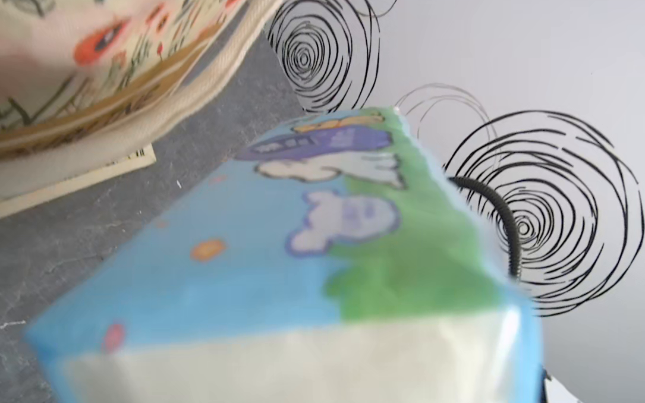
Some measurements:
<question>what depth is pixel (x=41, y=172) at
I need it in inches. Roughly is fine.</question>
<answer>About 8 inches.</answer>
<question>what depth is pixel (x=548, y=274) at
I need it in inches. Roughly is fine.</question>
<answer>About 26 inches.</answer>
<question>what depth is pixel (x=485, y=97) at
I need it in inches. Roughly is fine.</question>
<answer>About 25 inches.</answer>
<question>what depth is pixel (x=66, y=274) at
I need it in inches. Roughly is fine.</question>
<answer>About 14 inches.</answer>
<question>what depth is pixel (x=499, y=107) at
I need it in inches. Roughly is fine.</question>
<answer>About 25 inches.</answer>
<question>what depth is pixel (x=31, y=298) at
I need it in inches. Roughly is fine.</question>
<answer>About 13 inches.</answer>
